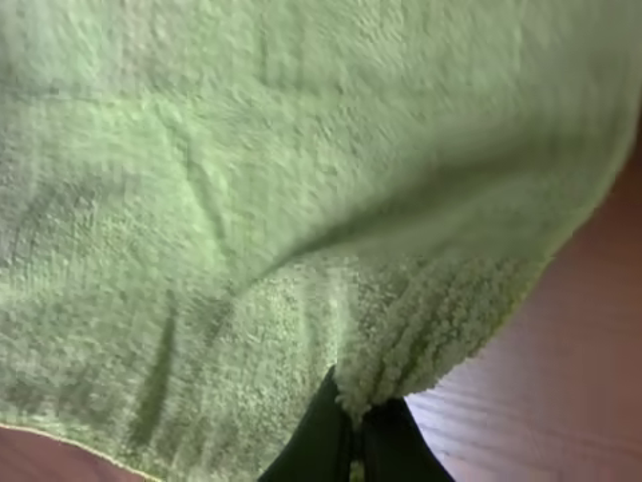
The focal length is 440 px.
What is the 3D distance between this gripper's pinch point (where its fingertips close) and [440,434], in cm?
9.3

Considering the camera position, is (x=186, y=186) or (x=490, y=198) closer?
(x=490, y=198)

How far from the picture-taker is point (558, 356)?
0.143 meters

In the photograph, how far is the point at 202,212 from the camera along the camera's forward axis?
17.5 cm

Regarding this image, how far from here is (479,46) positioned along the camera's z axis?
128 millimetres

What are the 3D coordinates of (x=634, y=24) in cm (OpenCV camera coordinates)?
(8.9, -6.2, 11.6)

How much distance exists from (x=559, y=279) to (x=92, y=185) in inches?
7.45

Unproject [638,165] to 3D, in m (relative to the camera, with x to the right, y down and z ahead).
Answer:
(0.096, -0.023, 0.123)

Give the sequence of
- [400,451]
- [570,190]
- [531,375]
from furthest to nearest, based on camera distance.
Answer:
1. [531,375]
2. [570,190]
3. [400,451]

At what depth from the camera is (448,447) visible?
167mm

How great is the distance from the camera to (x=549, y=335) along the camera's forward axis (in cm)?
14.3

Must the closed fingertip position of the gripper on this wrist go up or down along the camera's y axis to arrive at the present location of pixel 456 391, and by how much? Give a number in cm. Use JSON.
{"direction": "down", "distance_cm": 2.3}

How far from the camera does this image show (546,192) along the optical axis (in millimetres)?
128

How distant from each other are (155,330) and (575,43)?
197 mm

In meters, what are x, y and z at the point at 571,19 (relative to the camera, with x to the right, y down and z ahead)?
(0.073, -0.064, 0.120)

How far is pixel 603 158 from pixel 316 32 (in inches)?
4.04

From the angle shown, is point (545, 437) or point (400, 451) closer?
point (400, 451)

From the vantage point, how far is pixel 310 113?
0.516ft

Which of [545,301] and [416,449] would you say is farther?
[545,301]

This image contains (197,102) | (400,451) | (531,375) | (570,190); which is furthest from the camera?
(197,102)

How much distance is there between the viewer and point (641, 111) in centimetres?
12.0

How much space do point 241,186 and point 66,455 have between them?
21.3cm

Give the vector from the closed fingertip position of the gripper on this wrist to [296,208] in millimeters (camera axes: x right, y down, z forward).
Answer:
(-16, -47, 67)

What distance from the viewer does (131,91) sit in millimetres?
183

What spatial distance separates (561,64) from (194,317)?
170 mm

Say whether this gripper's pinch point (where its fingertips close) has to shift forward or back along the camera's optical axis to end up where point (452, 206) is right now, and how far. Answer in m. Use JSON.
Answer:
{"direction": "forward", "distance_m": 0.042}

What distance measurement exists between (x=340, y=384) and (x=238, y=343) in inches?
4.18
